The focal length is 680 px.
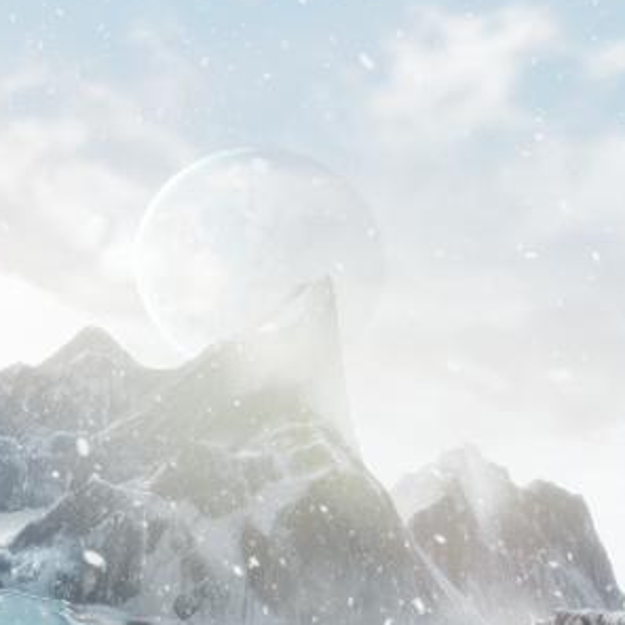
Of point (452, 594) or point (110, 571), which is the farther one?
point (452, 594)

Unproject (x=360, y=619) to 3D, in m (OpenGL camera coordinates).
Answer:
(2.12, -16.35, -36.55)

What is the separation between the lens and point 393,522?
145ft

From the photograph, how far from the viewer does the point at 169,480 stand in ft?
137

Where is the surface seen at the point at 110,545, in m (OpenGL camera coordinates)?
(-10.34, -12.10, -32.88)

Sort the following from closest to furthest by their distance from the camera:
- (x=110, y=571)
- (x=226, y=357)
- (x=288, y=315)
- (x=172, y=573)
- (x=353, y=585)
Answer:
1. (x=110, y=571)
2. (x=172, y=573)
3. (x=353, y=585)
4. (x=226, y=357)
5. (x=288, y=315)

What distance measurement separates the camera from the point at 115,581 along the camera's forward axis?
32104 millimetres

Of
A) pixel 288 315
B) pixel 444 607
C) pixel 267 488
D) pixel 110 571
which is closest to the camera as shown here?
pixel 110 571

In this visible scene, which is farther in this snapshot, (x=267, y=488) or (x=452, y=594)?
(x=452, y=594)

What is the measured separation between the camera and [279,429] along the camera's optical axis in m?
53.3

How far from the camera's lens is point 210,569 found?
117 feet

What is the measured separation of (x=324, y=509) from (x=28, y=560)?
17817 mm

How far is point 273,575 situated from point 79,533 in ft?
35.3

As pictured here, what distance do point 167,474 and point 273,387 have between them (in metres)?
20.5

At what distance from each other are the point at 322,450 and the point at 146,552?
1728 centimetres

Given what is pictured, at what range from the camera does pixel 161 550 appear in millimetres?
36199

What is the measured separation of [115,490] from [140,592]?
5928 millimetres

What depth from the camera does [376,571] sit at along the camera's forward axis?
1549 inches

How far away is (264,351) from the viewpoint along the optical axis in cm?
6678

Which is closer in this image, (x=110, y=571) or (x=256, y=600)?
(x=110, y=571)

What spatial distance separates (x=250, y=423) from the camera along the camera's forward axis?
5745cm

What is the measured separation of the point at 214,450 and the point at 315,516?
7663mm

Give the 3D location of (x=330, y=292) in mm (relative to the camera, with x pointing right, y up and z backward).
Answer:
(1227, 1654, -74975)
